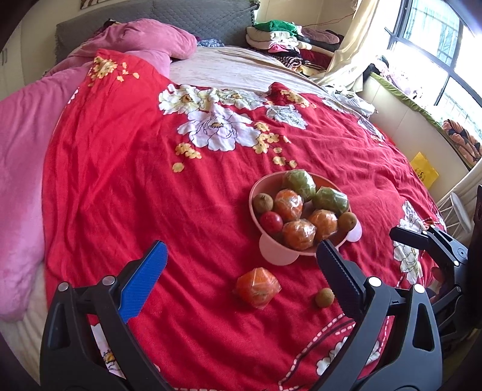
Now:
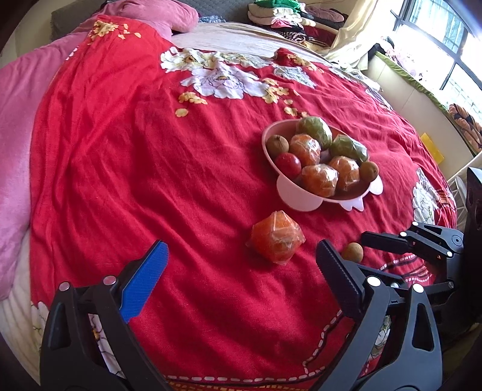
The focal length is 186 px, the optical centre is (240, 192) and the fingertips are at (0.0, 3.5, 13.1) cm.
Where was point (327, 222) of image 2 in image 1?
[304, 270]
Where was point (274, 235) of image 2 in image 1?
[253, 289]
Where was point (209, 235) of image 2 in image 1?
[203, 284]
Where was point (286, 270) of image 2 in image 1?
[265, 311]
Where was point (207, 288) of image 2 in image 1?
[201, 325]
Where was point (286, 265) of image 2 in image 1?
[264, 308]
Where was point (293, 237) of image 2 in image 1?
[268, 290]
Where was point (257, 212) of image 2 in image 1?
[242, 266]
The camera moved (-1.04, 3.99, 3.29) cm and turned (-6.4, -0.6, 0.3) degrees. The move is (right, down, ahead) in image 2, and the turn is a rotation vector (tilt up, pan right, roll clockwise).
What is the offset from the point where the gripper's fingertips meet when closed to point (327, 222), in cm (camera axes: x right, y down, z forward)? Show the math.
Match in image 1: (304, 270)
Lens distortion: too large to triangulate
Depth ≈ 17.0 cm
Right of the camera ≈ 8.8 cm
Down from the camera ≈ 3.0 cm
From the fingertips = (right, down, depth) − fingertips = (8.8, 3.0, 17.0) − (0.0, 3.5, 13.1) = (8.8, -0.5, 3.9) cm
Would closing now pinch that exact spot? no
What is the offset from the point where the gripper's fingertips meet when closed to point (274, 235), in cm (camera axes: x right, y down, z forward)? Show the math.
Match in image 1: (253, 289)
Lens distortion: too large to triangulate
Depth ≈ 12.8 cm
Right of the camera ≈ 2.4 cm
Down from the camera ≈ 3.1 cm
From the fingertips = (right, down, depth) − fingertips = (2.4, 3.1, 12.8) − (0.0, 3.5, 13.1) = (2.4, -0.4, -0.3) cm
Would closing now pinch that exact spot? maybe
